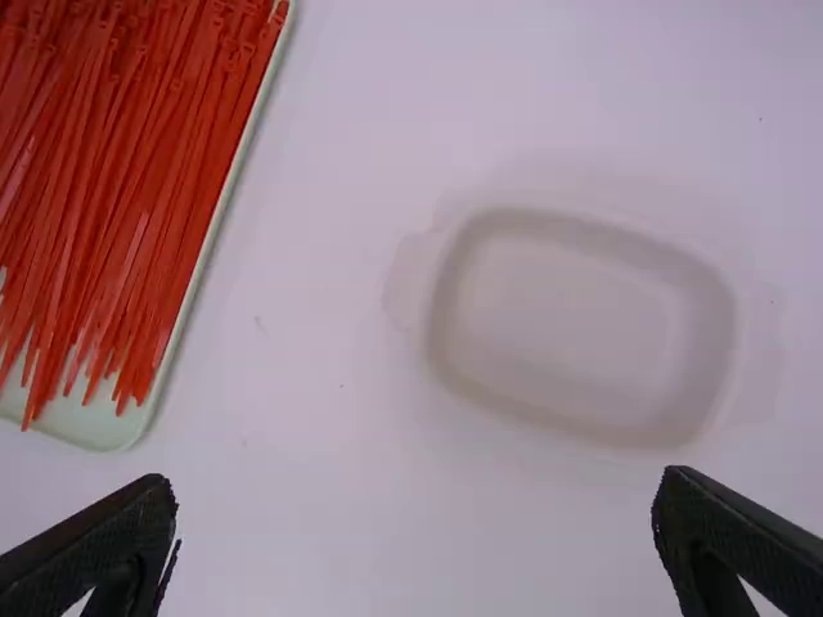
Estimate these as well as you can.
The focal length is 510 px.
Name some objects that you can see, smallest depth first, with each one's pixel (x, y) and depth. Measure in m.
1. white plastic container: [594, 309], 0.341 m
2. pale green tray: [95, 426], 0.357 m

